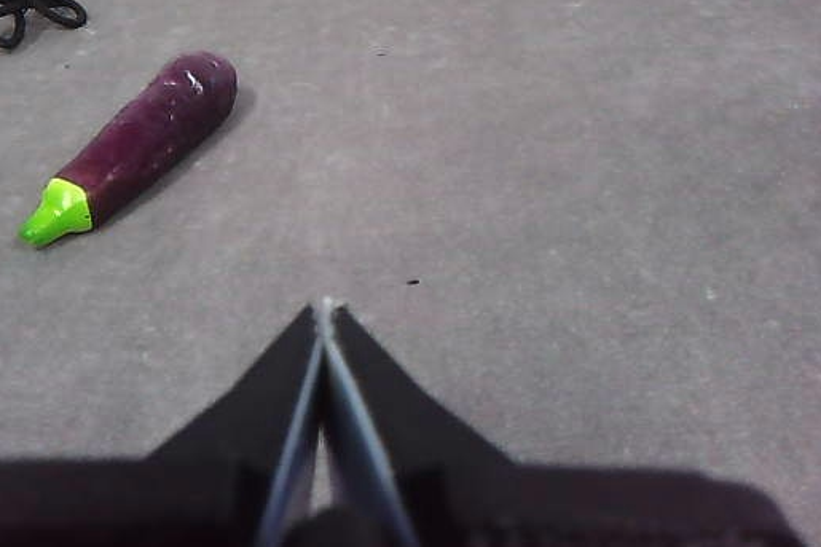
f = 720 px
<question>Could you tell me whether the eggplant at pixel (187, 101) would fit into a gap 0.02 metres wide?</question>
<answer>no</answer>
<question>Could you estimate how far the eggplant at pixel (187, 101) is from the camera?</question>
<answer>approximately 38.8 centimetres</answer>
